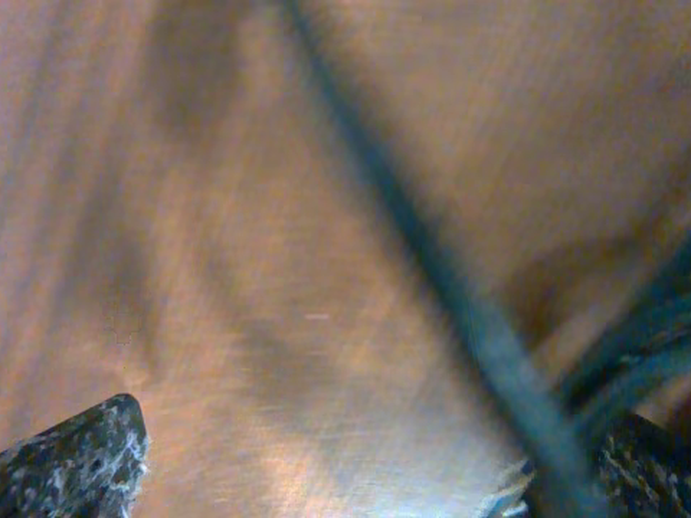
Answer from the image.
- In the actual world, the spot at pixel (x=12, y=140) is how far from the spot at pixel (x=635, y=87)? Reply in plain English.
- Close to 13.0 cm.
- Camera distance of the spot at pixel (x=408, y=30)? Reply in plain English.
- Looks like 8.9 cm.
- Tell me how far into the scene the spot at pixel (x=12, y=140) sits, measured from the camera. Reply in plain English.
- Looks like 10.7 cm.
- Could you check if the spot at pixel (x=497, y=297) is closer to the camera than 20 cm? (yes/no)
- yes
- Am I right that the spot at pixel (x=97, y=366) is closer to the camera than the spot at pixel (x=635, y=87), or not? (yes/no)
- no
- What distance is the spot at pixel (x=143, y=150) from the camera at? Reply in plain English.
- 10.2 cm from the camera.
